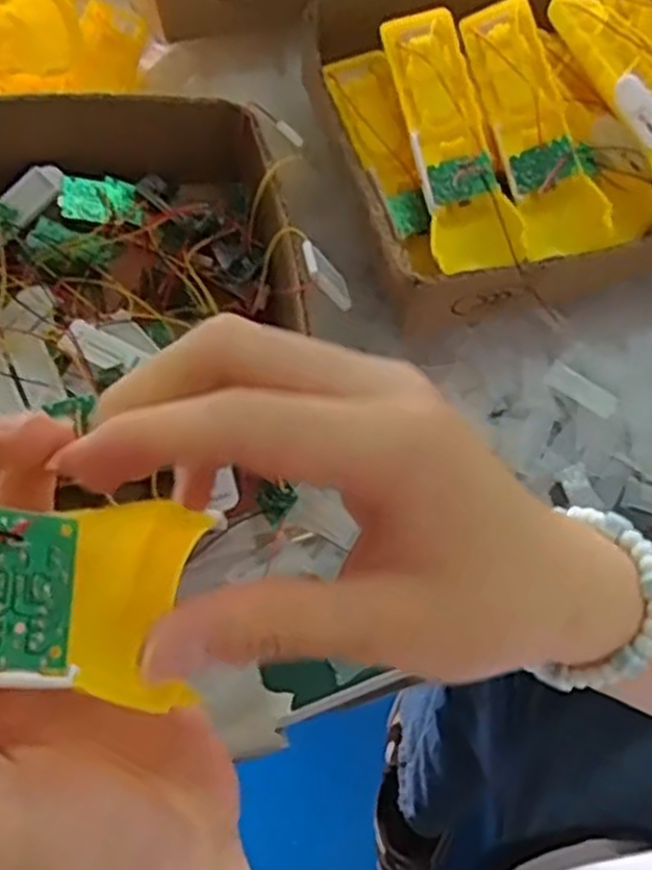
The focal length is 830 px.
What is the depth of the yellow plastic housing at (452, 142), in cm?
47.8
